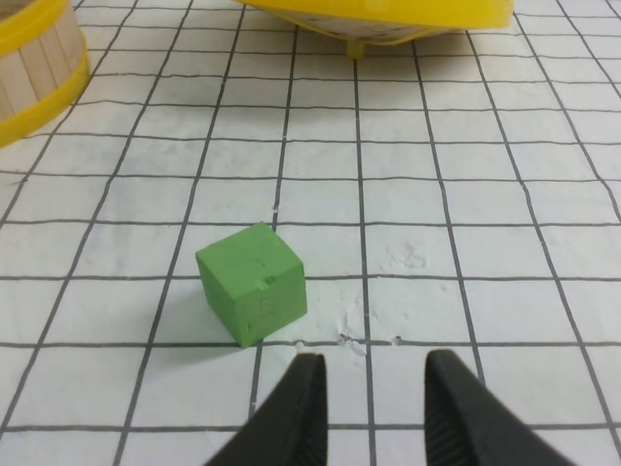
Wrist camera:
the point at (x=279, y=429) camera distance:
8.5 cm
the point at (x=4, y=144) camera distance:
38.8 cm
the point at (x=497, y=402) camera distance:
9.3 cm
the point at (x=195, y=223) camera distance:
33.2 cm
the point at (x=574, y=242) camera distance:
31.3 cm
